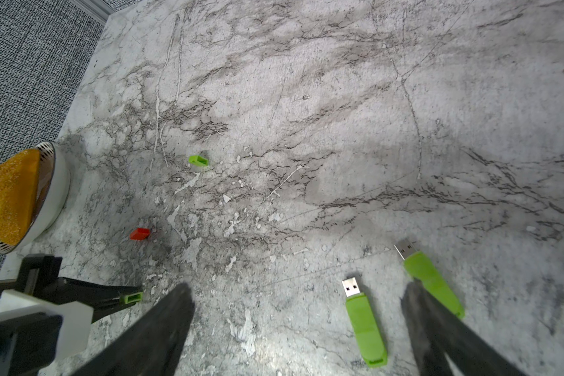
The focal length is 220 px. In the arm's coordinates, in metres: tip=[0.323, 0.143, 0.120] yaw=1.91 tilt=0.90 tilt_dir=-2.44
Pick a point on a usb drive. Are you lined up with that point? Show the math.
Usb drive: at (373, 353)
Spot straight below the gripper: (352, 280)
Gap right in the image: about 0.013 m
Gap up in the image: about -0.046 m
Image right, in the arm's axes = (cos(yaw), sin(yaw)) = (cos(1.91), sin(1.91)) = (-0.333, 0.943)
Image up, in the arm's axes = (-sin(yaw), cos(yaw)) = (-0.943, -0.333)
Move = gap right * image right + gap up * image up = 0.013 * (-0.333, 0.943) + (-0.046) * (-0.943, -0.333) = (0.039, 0.028) m
New position = tip + move = (0.323, 0.143) + (0.039, 0.028) = (0.362, 0.171) m
Length of the move = sqrt(0.039^2 + 0.028^2) = 0.048 m
Lined up (within 0.02 m)? 0.048 >= 0.02, so no
